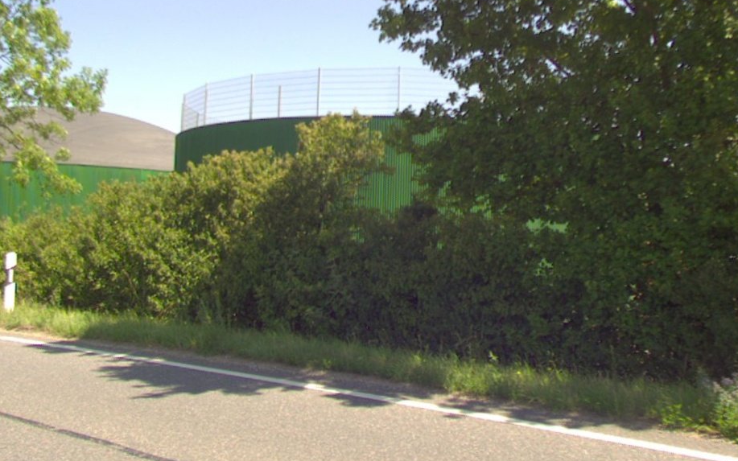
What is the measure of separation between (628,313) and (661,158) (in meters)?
1.57

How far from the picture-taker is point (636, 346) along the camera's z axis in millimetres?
7879

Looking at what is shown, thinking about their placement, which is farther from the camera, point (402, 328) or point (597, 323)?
point (402, 328)

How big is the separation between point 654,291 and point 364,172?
4.70 metres

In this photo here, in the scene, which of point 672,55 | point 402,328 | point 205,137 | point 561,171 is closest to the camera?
point 672,55

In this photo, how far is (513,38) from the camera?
9.32 m

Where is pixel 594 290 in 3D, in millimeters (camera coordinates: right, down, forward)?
(2262, 583, 8147)

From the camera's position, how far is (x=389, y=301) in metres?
9.87

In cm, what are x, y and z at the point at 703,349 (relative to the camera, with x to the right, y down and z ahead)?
(312, 108, 761)

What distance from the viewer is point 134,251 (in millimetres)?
12215

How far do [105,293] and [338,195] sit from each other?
441 centimetres

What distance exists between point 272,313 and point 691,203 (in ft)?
17.4

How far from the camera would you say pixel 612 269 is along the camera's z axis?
8223 millimetres

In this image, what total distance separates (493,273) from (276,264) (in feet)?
10.8

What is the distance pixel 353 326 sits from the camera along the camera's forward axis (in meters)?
10.0

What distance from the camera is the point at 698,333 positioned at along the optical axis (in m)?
7.64

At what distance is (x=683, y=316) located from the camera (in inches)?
309

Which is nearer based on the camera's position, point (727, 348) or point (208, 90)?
point (727, 348)

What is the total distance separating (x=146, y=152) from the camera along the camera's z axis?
3966 centimetres

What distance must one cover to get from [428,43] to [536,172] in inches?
89.2

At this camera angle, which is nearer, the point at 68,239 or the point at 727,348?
the point at 727,348

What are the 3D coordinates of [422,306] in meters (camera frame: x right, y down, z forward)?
(0.64, 0.88, 9.64)

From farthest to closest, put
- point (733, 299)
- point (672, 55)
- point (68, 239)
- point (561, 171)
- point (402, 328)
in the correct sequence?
1. point (68, 239)
2. point (402, 328)
3. point (561, 171)
4. point (672, 55)
5. point (733, 299)
